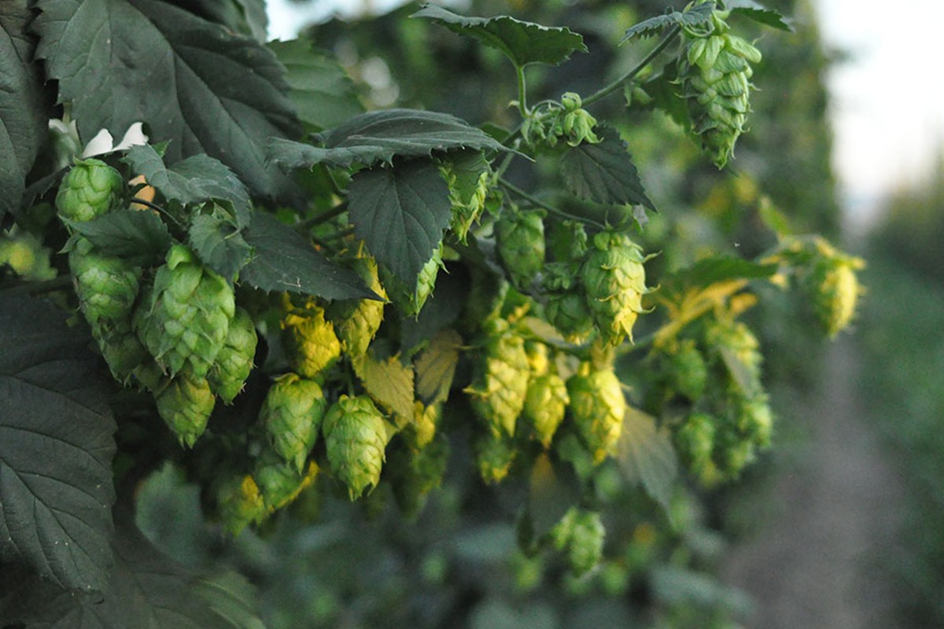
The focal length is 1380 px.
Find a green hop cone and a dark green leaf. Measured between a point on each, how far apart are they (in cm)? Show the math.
Green hop cone: pixel (717, 86), depth ≈ 42.5 cm
Dark green leaf: pixel (384, 140), depth ≈ 40.3 cm
Difference in the image plane ≈ 10.3 cm
Depth difference = 42.5 - 40.3 = 2.2 cm
Total distance = √(difference in the image plane² + depth difference²) = √(10.3² + 2.2²) = 10.5 cm
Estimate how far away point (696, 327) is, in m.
0.596
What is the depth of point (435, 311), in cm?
45.0
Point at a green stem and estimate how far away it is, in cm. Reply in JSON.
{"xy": [546, 206], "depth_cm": 45.4}
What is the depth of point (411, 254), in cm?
39.0
